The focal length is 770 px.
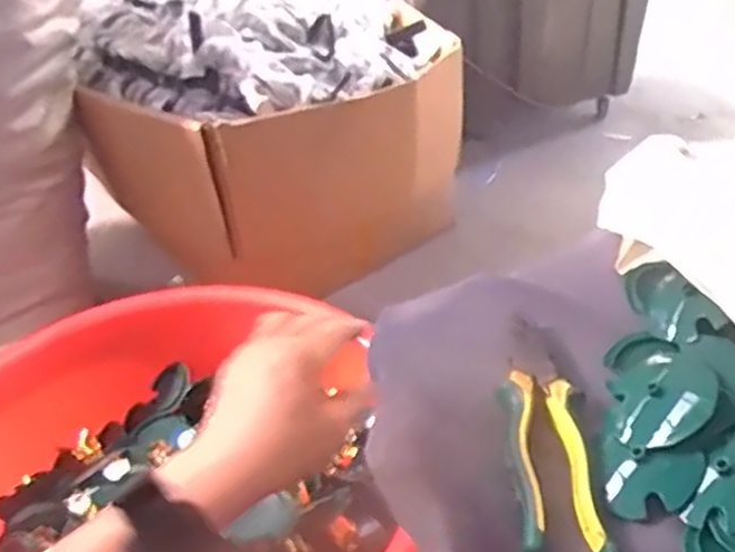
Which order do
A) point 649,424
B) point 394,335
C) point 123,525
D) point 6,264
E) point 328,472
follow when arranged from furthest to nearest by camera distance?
point 6,264
point 328,472
point 394,335
point 649,424
point 123,525

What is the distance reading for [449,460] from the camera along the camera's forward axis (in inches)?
20.76

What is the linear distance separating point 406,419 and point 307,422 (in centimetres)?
16.9

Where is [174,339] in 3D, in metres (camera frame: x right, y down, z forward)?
(-0.253, 0.089, 1.102)

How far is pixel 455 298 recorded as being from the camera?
611 millimetres

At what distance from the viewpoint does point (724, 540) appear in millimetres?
423

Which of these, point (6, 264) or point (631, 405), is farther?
point (6, 264)

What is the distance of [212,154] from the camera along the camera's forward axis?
3.671 ft

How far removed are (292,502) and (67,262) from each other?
554 millimetres

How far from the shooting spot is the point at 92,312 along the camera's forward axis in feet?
3.568

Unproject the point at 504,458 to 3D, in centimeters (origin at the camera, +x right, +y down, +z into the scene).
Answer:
(8.9, 11.8, 48.3)

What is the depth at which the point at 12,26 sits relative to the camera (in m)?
1.064

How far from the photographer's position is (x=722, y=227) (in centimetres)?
48.4

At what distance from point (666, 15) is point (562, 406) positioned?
1.429 meters

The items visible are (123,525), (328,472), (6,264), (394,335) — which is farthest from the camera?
(6,264)

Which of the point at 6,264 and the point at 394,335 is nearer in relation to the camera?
the point at 394,335

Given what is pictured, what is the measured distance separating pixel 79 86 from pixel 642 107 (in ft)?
3.909

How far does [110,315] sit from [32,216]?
0.191 meters

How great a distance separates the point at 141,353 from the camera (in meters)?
1.089

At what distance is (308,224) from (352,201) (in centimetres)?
7.7

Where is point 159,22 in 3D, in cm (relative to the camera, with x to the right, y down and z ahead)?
(-30.2, -37.7, 127.4)

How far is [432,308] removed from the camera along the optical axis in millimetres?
617
